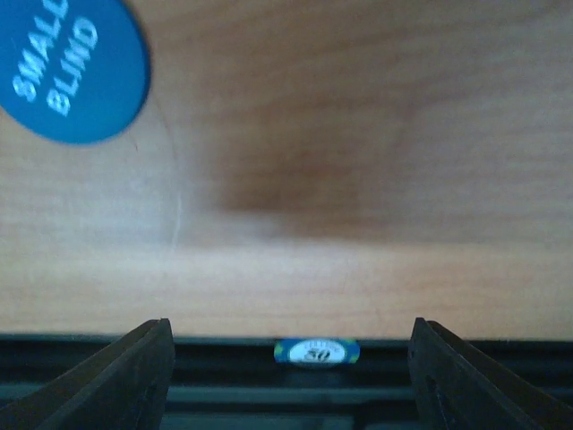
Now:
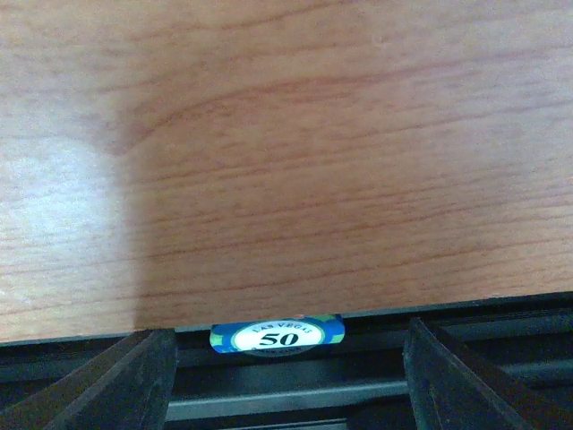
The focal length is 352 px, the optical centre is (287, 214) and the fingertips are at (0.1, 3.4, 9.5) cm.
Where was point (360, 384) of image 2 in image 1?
[366, 388]
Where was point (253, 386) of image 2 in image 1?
[294, 384]
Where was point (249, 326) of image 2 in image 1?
[301, 342]
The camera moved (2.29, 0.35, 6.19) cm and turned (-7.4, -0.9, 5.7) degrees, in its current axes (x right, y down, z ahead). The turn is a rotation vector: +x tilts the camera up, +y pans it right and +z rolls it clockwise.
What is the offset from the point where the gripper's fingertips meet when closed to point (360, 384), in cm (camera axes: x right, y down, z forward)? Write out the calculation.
Same point in image 1: (366, 388)
Lens distortion: small
Without the rotation = (366, 388) rotated by (7.4, 0.9, -5.7) degrees = (382, 327)
Shift in y = 327 - 384 = -57 px
Pixels from centre = 327 - 214 = 113 px
Depth = (focal length · move down - pixels from centre · move ahead) / shift = (352 · 0.35 - 113 · 6.19) / (-57) = (123.2 - 699.47) / (-57) = -576.27 / (-57) = 10.1 cm
Right of the camera = (x - centre x) · depth / focal length = (360 - 287) · 10.1 / 352 = 2.1 cm
Down from the camera = (y - centre y) · depth / focal length = (384 - 214) · 10.1 / 352 = 4.9 cm
From the fingertips = (right, down, depth) - fingertips = (2.1, 4.9, 10.1) - (0.1, 3.4, 9.5) = (2.0, 1.5, 0.6) cm
Between the fingers? maybe
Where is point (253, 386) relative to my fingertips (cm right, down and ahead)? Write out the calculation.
Same point in image 1: (294, 384)
Lens distortion: small
Without the rotation = (294, 384) rotated by (7.4, 0.9, -5.7) degrees = (313, 329)
Shift in x = 313 - 253 = 60 px
Pixels from centre = 313 - 287 = 26 px
Depth = (focal length · move right - pixels from centre · move ahead) / shift = (352 · 2.29 - 26 · 6.19) / 60 = (806.08 - 160.94) / 60 = 645.14 / 60 = 10.8 cm
Right of the camera = (x - centre x) · depth / focal length = (253 - 287) · 10.8 / 352 = -1.0 cm
Down from the camera = (y - centre y) · depth / focal length = (386 - 214) · 10.8 / 352 = 5.3 cm
From the fingertips = (right, down, depth) - fingertips = (-1.0, 5.3, 10.8) - (0.1, 3.4, 9.5) = (-1.1, 1.9, 1.3) cm
Between the fingers? no
